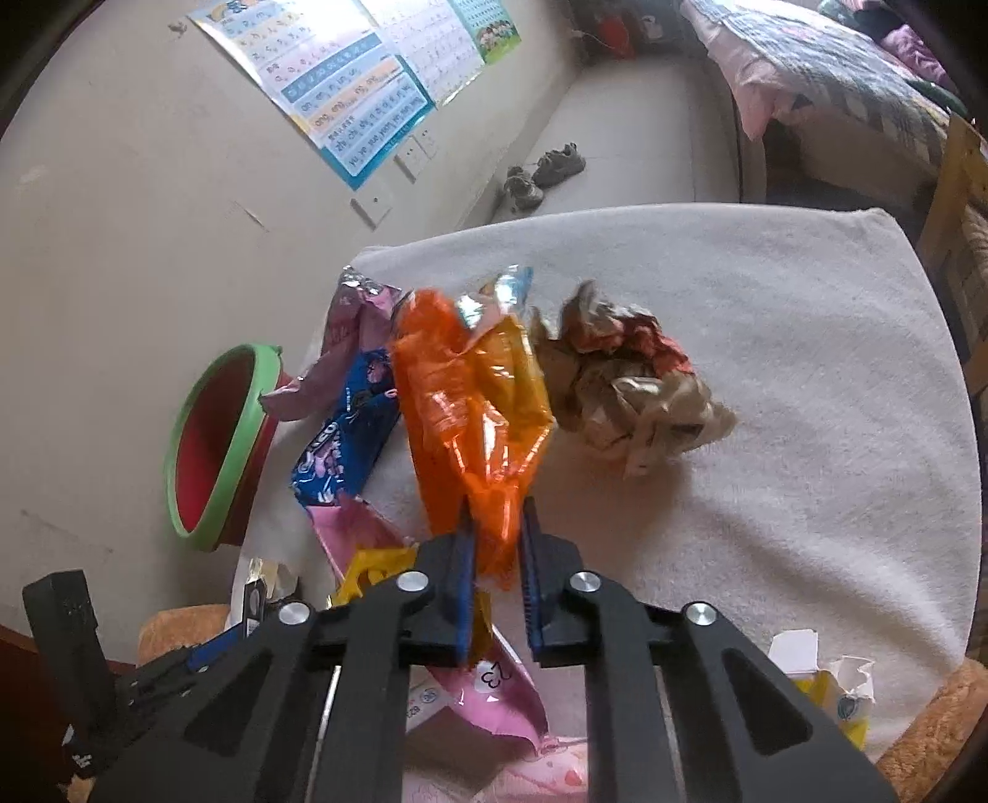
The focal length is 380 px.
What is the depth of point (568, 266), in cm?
24.3
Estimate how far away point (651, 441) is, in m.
0.138
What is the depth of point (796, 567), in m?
0.122
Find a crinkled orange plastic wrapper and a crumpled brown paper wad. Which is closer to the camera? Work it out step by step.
Crinkled orange plastic wrapper: at (476, 420), depth: about 11.9 cm
Crumpled brown paper wad: at (630, 396), depth: about 14.3 cm
Compare the depths: 11.9 < 14.3
Closer to the camera: crinkled orange plastic wrapper
